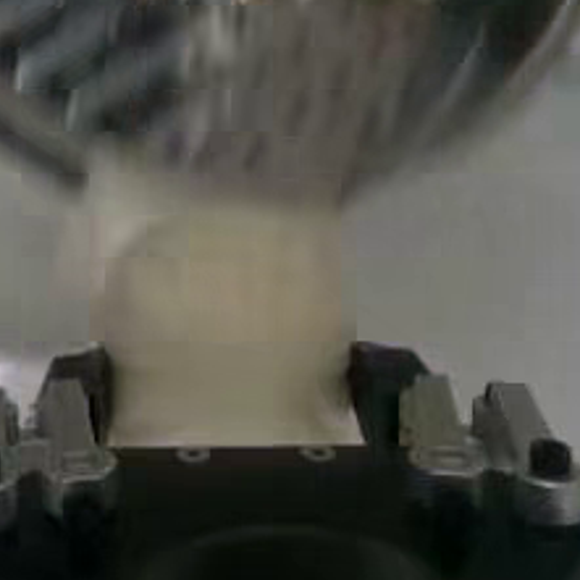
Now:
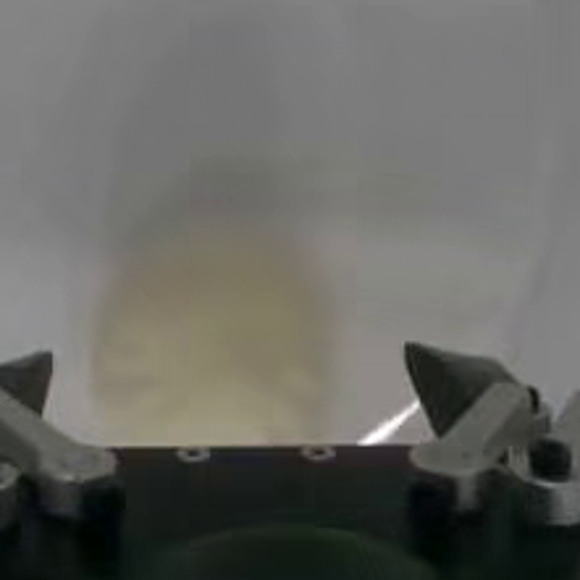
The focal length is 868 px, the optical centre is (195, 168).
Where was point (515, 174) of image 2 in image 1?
out of view
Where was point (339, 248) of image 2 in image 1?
out of view
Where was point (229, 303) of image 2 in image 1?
out of view
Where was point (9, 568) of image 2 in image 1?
on the gripper
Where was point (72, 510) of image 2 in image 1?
on the gripper
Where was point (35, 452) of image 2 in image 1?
on the gripper
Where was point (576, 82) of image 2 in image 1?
out of view
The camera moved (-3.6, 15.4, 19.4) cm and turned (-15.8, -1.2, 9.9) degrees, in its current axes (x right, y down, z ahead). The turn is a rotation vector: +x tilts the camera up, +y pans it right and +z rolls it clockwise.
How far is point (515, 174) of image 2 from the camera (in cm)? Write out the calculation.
Match in image 1: out of view, so can't triangulate
Depth by eye ≈ 30.2 cm
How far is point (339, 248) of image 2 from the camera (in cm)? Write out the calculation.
Match in image 1: out of view, so can't triangulate
Depth by eye ≈ 30.7 cm
